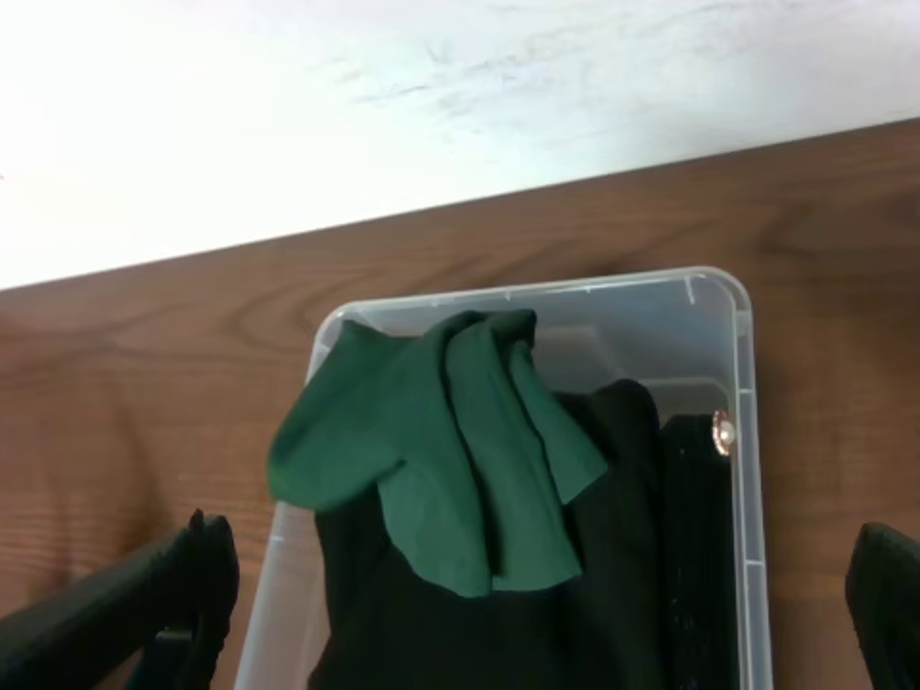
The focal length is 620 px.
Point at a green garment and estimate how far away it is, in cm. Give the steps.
Location: (428, 418)
Opposite edges: (431, 330), (441, 584)
Size in the image = sqrt((441 - 431)^2 + (584 - 330)^2) = 254 px
Physical size ≈ 13.5 cm
Distance = focal length * physical size / size in the image = 620 * 13.5 / 254 = 33.0 cm
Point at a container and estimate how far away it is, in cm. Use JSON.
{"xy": [646, 326], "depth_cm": 40.4}
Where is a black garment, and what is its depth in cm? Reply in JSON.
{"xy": [570, 635], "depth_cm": 29.7}
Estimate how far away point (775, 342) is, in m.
0.45
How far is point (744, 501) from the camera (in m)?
0.29
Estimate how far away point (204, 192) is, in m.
0.61
